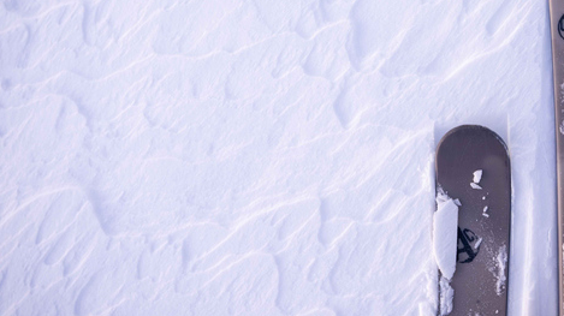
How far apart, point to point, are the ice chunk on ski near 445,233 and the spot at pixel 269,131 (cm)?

My estimate is 34.9 cm.

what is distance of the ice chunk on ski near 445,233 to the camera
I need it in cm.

Estimated at 92.8 cm.

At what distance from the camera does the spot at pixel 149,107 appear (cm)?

I'd estimate 100.3 cm.

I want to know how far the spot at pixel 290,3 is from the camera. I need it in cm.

Depth: 98.1 cm.

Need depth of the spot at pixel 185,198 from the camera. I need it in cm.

Roughly 99.6 cm.

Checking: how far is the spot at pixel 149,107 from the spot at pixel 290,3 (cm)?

About 31.8 cm, straight-line.

